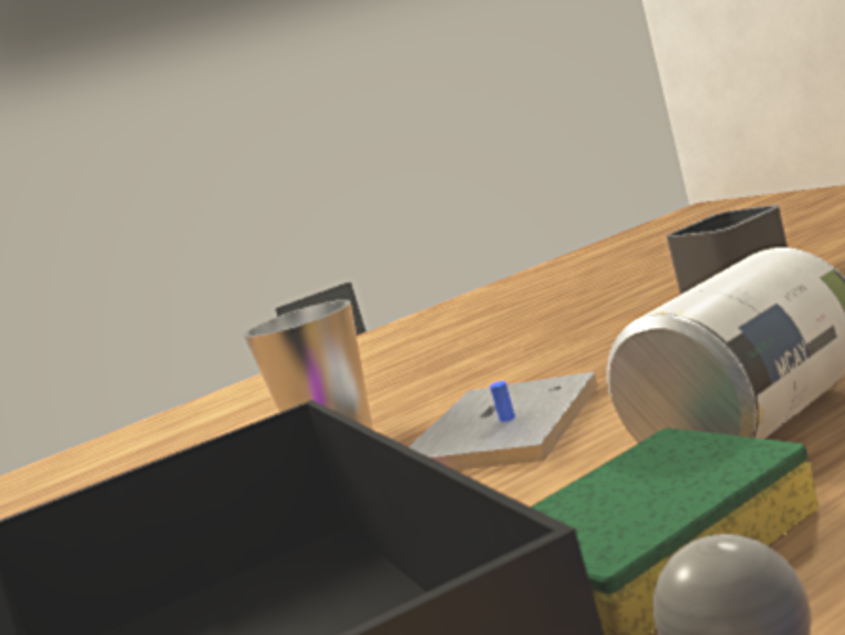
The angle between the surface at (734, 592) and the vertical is 43 degrees.
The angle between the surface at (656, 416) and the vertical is 0 degrees.
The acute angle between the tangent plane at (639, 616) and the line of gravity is 0 degrees.
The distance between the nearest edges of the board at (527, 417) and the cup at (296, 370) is 5.0cm.
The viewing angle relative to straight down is 80 degrees.
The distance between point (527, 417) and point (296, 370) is 14.4cm.
